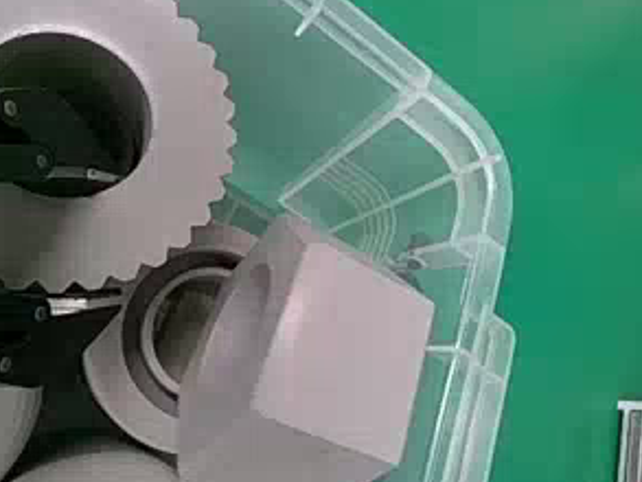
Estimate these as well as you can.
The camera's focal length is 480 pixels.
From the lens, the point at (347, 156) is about 22.2 centimeters away.
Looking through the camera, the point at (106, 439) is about 18.9 centimeters away.
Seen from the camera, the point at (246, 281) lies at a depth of 18.2 centimeters.
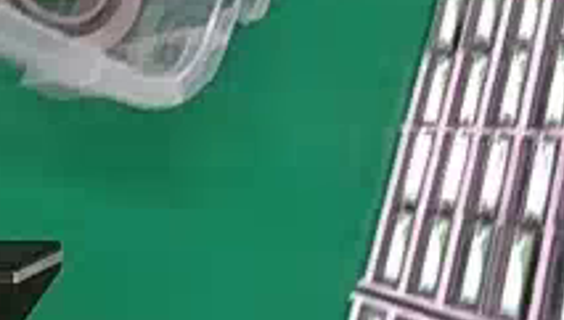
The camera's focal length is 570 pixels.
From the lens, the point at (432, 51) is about 58.5 centimeters away.
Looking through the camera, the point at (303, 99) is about 51.0 centimeters away.
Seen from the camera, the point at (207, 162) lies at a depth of 45.5 centimeters.
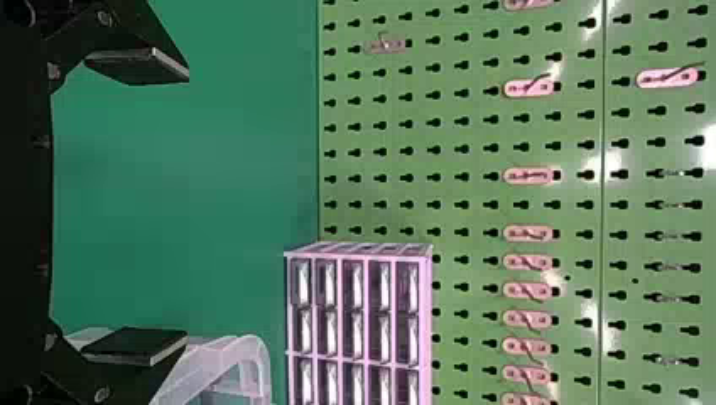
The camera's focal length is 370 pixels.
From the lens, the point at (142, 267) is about 32.7 centimeters away.
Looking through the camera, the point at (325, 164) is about 72.5 centimeters away.
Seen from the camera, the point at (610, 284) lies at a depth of 60.1 centimeters.
